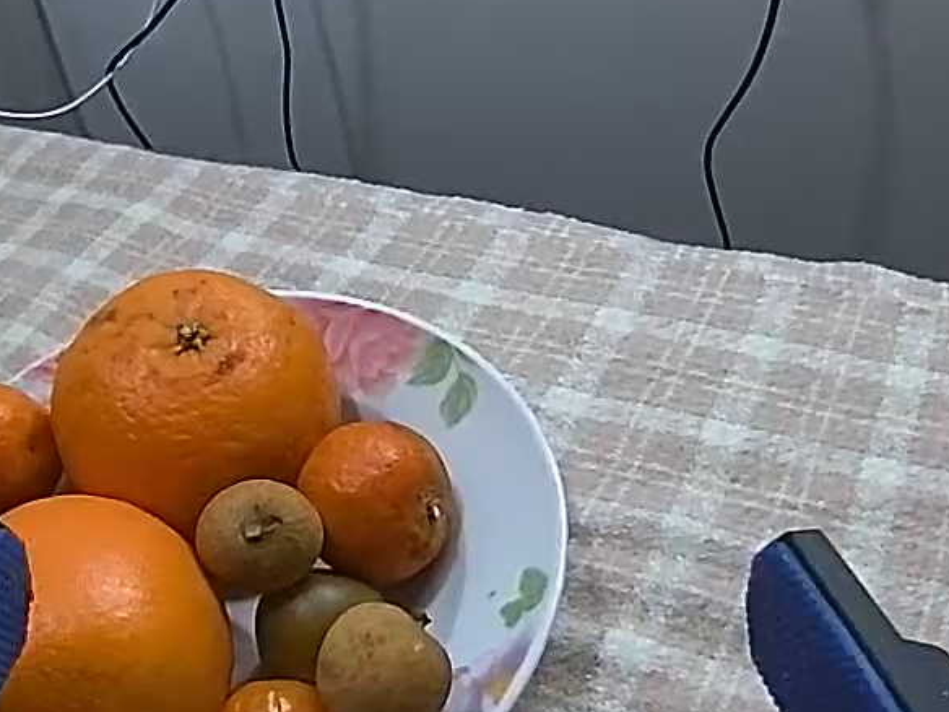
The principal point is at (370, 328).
Q: pos of the fruits relative to cam, x right, y down, z forward, in centimetres
A: -2.6, 5.8, 20.7
